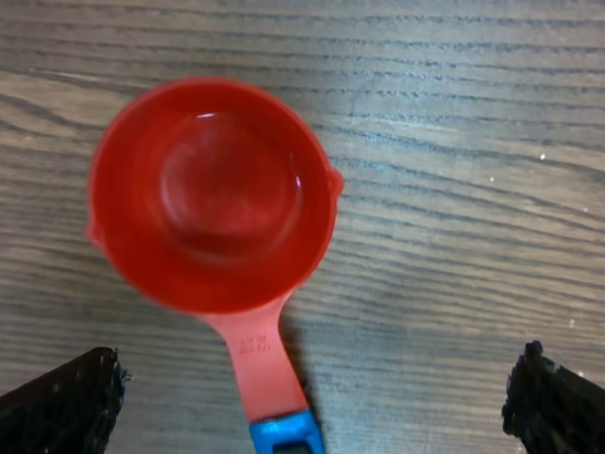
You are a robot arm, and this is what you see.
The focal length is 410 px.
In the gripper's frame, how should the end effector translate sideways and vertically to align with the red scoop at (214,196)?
left: 3.5 cm, up: 2.2 cm
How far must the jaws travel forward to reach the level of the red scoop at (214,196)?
approx. 5.5 cm
